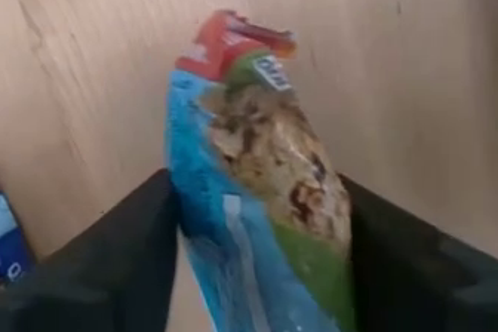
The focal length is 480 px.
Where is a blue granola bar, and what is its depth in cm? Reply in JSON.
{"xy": [261, 227], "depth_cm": 7.8}
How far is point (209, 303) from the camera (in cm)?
9.1
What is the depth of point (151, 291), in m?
0.083
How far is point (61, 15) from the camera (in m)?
0.099
